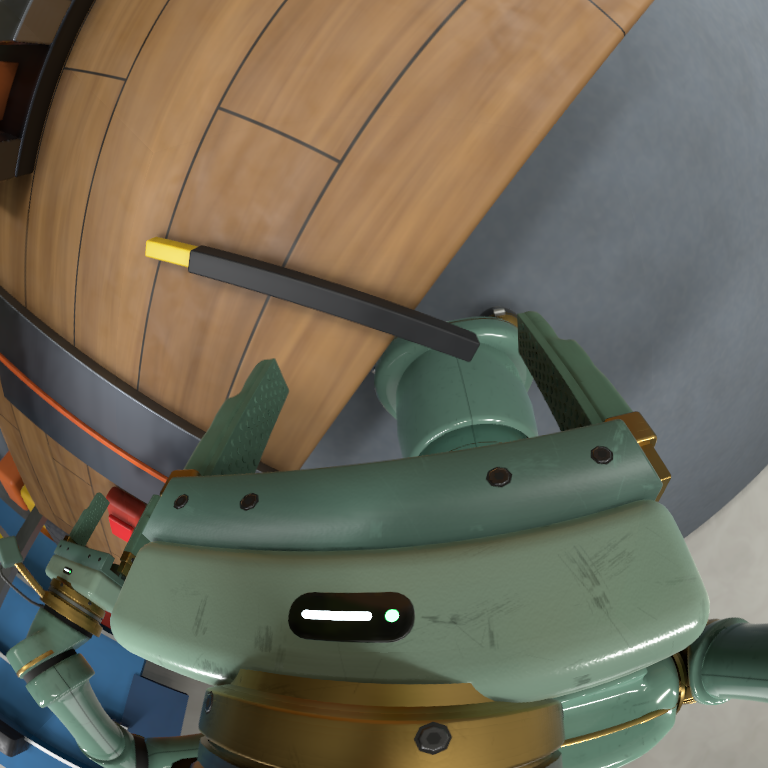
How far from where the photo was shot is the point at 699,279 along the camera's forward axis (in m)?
0.909

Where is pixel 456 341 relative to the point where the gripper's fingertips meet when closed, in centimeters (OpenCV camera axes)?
(4.6, -1.6, 8.5)

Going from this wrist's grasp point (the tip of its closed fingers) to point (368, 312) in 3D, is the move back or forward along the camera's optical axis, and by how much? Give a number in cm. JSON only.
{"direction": "forward", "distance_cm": 7.5}

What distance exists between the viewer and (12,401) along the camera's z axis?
31.0cm

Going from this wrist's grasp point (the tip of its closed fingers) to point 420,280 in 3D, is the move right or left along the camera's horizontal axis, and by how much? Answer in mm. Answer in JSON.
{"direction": "right", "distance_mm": 20}

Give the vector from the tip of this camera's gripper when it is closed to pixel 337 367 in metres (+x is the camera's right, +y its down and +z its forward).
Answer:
(-0.043, 0.000, 0.122)

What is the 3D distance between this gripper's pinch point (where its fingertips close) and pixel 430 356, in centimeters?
70.5

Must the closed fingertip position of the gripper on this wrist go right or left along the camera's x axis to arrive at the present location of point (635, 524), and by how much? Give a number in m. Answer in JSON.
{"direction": "right", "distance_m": 0.034}

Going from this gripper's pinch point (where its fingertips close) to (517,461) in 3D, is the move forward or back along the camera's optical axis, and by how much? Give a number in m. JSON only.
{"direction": "back", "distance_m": 0.093}

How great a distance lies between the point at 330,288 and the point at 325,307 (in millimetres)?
14

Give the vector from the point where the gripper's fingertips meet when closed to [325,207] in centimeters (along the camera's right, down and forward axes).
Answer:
(-4.4, -10.3, 5.1)

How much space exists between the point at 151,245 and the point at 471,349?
0.831ft

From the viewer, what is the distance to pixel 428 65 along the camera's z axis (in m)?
0.145

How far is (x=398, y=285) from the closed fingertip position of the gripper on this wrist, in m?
0.099

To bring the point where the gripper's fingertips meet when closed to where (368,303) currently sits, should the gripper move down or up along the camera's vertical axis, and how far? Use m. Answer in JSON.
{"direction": "up", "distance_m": 0.040}

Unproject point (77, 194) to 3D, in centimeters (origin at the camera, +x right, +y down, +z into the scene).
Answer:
(-26.8, -16.6, 17.9)

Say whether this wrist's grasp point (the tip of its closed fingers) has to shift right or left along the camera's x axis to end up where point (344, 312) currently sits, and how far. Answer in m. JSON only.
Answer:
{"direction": "left", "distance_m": 0.032}

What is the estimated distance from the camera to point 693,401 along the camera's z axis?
1.244m

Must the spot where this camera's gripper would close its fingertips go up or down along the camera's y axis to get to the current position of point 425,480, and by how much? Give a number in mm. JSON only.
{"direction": "down", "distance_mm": 31}

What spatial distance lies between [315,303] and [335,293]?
1.6 centimetres
